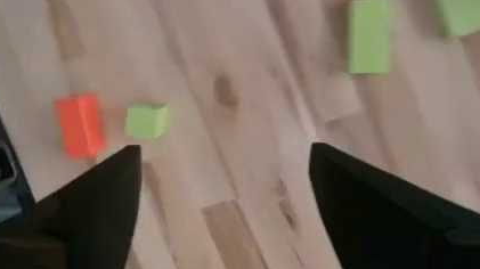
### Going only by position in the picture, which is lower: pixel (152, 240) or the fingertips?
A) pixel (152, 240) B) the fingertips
A

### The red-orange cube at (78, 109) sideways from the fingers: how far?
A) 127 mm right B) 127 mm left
B

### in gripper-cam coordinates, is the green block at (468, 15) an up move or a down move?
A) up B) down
A

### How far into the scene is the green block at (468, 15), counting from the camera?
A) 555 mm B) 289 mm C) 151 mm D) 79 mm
B

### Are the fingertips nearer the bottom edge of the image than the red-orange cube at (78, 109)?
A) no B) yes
B

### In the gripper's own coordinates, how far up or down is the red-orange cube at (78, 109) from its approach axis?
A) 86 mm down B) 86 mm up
A

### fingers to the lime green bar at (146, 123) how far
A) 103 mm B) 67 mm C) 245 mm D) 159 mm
C

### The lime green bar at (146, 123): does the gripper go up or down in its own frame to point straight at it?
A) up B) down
B

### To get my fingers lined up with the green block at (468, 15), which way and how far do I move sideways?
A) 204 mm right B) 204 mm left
A

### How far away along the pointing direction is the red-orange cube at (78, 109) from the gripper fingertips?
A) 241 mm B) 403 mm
A

